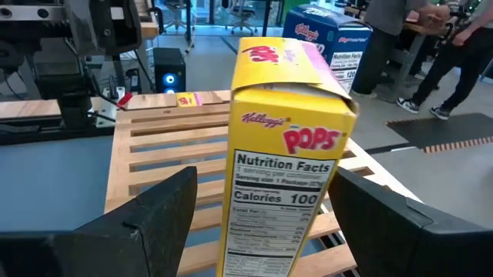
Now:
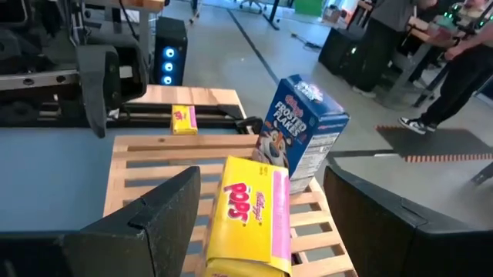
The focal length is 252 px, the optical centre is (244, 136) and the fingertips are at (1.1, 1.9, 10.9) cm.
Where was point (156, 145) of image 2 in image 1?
[162, 116]
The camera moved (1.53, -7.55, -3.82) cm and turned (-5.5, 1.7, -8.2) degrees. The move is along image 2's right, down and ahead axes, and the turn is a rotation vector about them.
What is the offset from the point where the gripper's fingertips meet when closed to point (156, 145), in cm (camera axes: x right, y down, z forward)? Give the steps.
Same point in image 1: (162, 116)
Lens distortion: small
With the camera's turn undone = (162, 116) rotated by (5.5, -1.7, 8.2) degrees = (158, 79)
Parallax in y = 79 - 145 = -66 px
Pixels from centre = 79 - 136 = -57 px
Depth = (focal length * move down - pixels from centre * move ahead) / parallax = (252 * (-7.55) - (-57) * (-3.82)) / (-66) = (-1902.6 - 217.74) / (-66) = -2120.34 / (-66) = 32.1 cm
Right of the camera = (x - centre x) * depth / focal length = (156 - 244) * 32.1 / 252 = -11.2 cm
Down from the camera = (y - centre y) * depth / focal length = (145 - 136) * 32.1 / 252 = 1.1 cm
Offset = (right, down, depth) - fingertips = (-11.2, 1.1, 32.1) - (1.1, 1.9, 10.9) = (-12.3, -0.8, 21.2) cm
Would closing now pinch that exact spot? no
